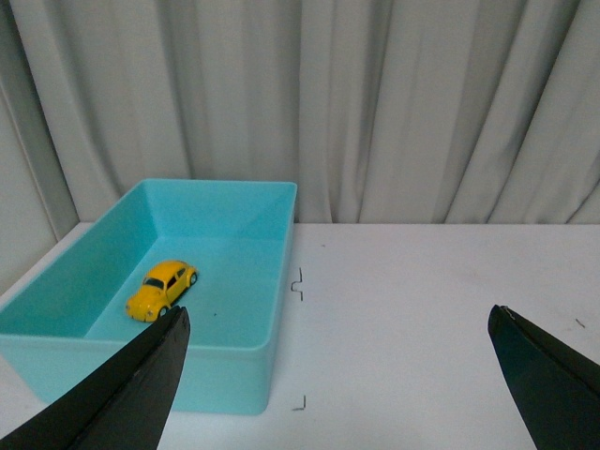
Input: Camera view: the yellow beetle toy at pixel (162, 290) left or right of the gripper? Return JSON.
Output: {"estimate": "left"}
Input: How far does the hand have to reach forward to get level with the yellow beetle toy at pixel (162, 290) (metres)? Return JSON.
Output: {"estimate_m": 0.262}
